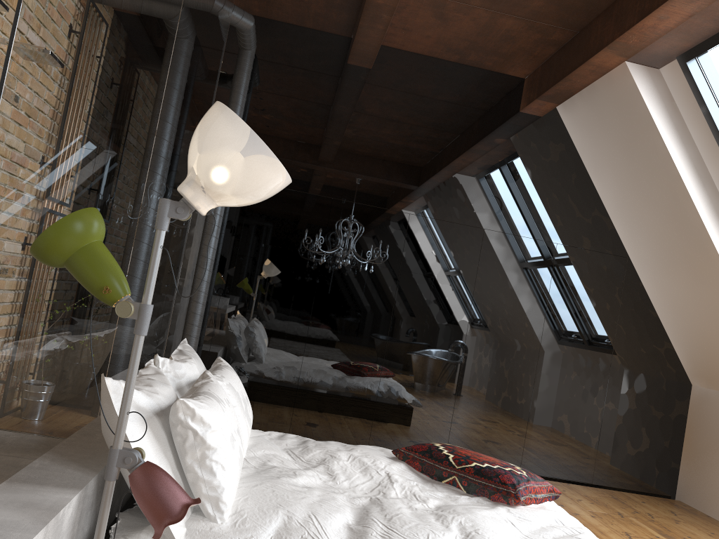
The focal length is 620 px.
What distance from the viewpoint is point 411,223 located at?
17.2ft

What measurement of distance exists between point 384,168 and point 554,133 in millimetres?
1541

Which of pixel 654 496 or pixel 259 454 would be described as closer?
pixel 259 454

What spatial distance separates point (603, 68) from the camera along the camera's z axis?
14.0ft

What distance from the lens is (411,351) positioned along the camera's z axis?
17.1 ft

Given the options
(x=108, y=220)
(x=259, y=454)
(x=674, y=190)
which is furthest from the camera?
(x=674, y=190)

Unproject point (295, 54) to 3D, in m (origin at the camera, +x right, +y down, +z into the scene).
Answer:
(-0.53, -1.78, 5.16)

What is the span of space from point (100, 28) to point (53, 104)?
1.20 ft

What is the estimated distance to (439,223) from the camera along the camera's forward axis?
5.27 meters

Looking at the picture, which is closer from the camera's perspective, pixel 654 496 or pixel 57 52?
pixel 57 52

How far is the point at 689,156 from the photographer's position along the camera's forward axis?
4395 mm

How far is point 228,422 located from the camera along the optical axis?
2.22m

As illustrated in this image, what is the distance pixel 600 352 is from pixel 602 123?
1952 mm

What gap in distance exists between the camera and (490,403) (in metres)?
5.27

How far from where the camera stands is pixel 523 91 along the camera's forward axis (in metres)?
5.39

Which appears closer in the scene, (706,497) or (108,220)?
(108,220)

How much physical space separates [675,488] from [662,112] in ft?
10.8

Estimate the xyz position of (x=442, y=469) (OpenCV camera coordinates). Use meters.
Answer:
(0.41, 0.98, 3.05)

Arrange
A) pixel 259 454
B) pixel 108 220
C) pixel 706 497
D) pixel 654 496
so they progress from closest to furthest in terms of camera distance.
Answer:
pixel 108 220
pixel 259 454
pixel 706 497
pixel 654 496

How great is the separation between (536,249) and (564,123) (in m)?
1.13

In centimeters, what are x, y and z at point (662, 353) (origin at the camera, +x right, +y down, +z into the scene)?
(267, 74, 549)

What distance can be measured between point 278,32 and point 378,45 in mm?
936

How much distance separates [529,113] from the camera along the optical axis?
5396mm
